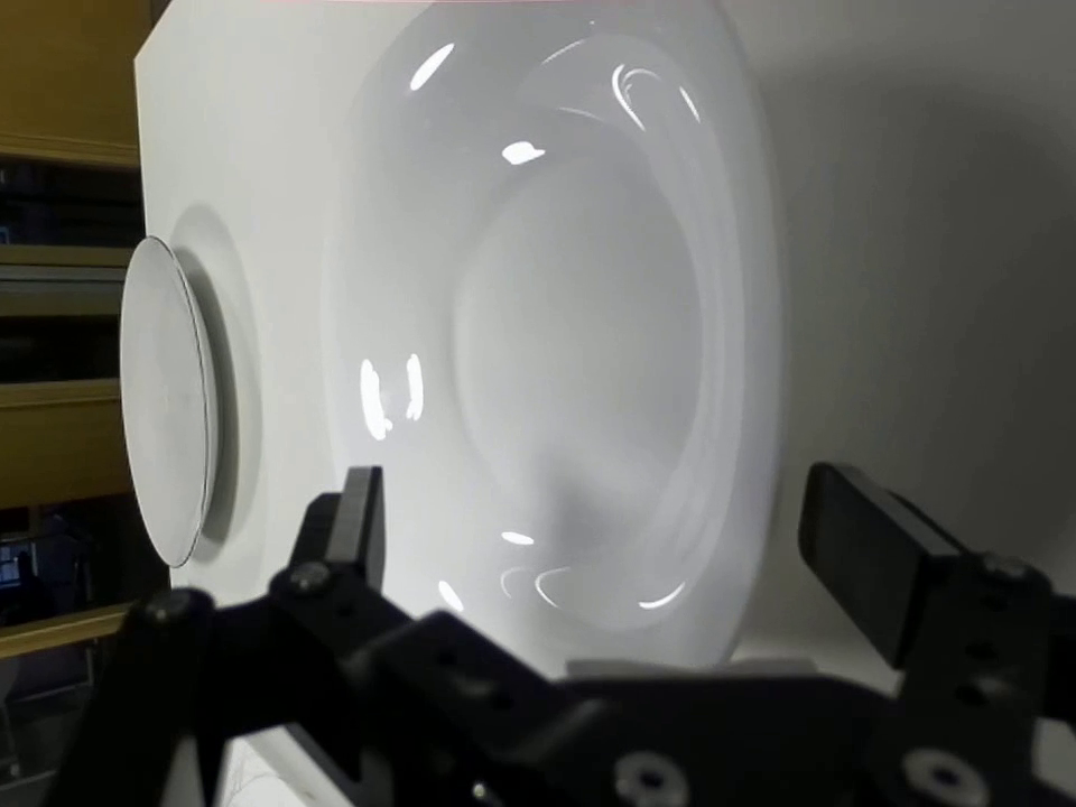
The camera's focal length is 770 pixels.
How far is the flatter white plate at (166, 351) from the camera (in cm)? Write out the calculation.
True size ≈ 24.5 cm
Opposite edges: (161, 240), (180, 565)
Apparent size = sqrt((180 - 161)^2 + (565 - 240)^2) = 326 px
Depth = focal length * true size / apparent size = 770 * 24.5 / 326 = 57.9 cm
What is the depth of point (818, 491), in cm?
15.7
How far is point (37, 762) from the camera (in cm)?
453.9
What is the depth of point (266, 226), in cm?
46.5
